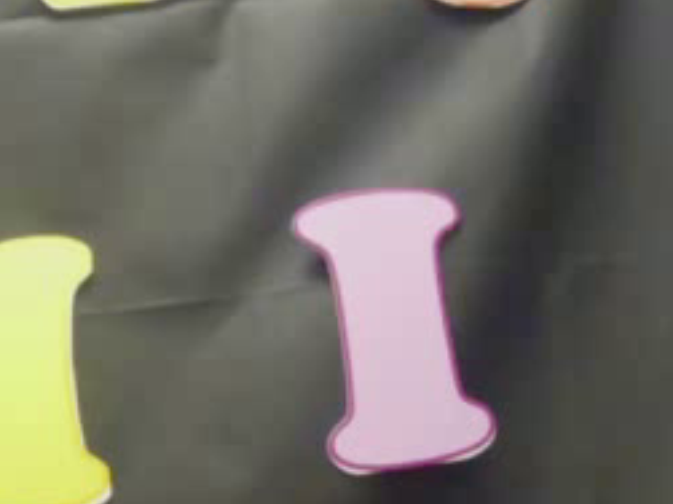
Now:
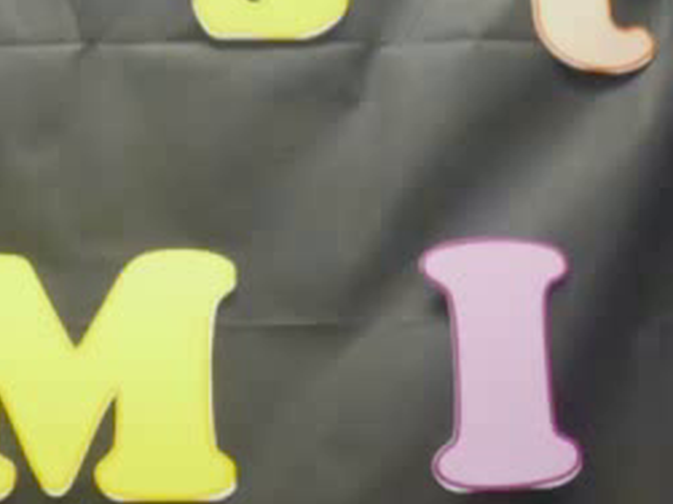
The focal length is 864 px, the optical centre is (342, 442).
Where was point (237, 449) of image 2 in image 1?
[108, 448]
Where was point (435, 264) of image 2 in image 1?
[309, 224]
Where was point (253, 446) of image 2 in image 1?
[126, 444]
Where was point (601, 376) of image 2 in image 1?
[509, 332]
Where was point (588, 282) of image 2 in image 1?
[483, 230]
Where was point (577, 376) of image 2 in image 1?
[481, 334]
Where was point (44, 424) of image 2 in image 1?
out of view
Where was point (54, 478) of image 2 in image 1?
out of view
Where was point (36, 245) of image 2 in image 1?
out of view
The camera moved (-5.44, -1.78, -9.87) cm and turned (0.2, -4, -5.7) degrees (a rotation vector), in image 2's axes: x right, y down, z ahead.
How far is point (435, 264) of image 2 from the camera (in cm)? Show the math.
In image 1: (309, 224)
Lens distortion: too large to triangulate
Depth by eye ~ 92.8 cm
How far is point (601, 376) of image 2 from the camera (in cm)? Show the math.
In image 1: (509, 332)
Lens distortion: too large to triangulate
Depth by eye ~ 93.9 cm
